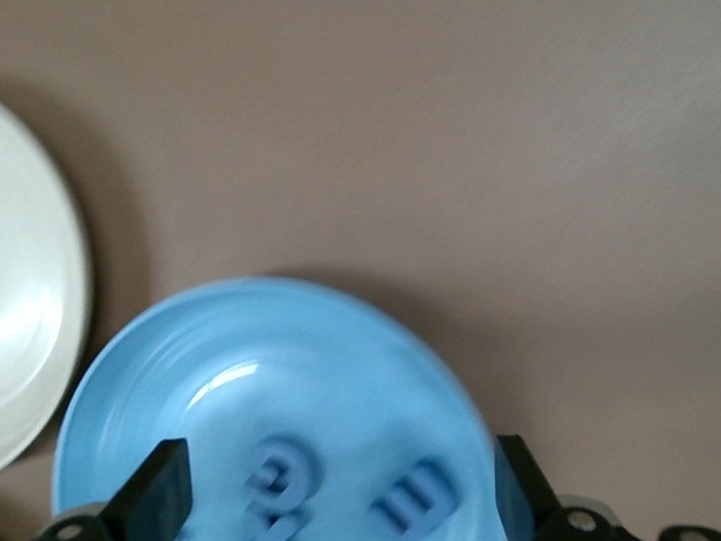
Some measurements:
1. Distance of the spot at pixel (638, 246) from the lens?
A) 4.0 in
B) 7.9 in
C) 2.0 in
B) 7.9 in
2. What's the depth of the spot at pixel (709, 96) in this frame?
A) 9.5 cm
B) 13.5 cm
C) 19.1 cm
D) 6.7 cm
C) 19.1 cm
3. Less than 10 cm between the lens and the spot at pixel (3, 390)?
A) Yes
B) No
B) No
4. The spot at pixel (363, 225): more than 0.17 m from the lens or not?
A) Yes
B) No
A) Yes
